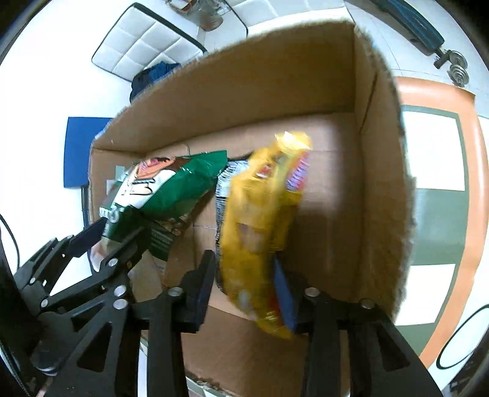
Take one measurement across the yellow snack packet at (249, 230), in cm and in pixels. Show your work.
Real size: about 4.6 cm
Opposite edges: (222, 227), (287, 234)
Apparent size = sqrt((287 - 222)^2 + (234 - 227)^2) = 65 px
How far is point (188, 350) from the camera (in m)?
0.154
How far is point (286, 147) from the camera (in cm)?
10.7
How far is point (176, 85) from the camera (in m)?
0.104
